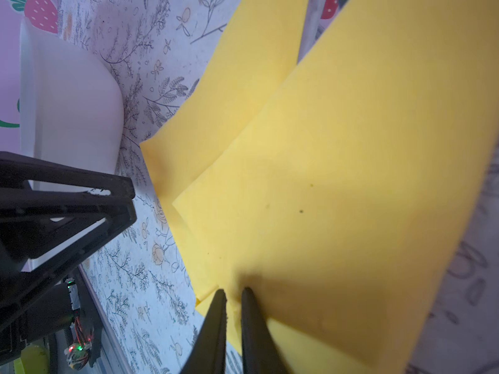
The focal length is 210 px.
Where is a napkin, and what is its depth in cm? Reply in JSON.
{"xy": [342, 162], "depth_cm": 6.9}
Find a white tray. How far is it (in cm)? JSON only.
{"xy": [67, 107], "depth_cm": 16.3}
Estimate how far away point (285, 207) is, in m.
0.084
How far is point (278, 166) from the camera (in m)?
0.085
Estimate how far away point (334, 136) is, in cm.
7.1
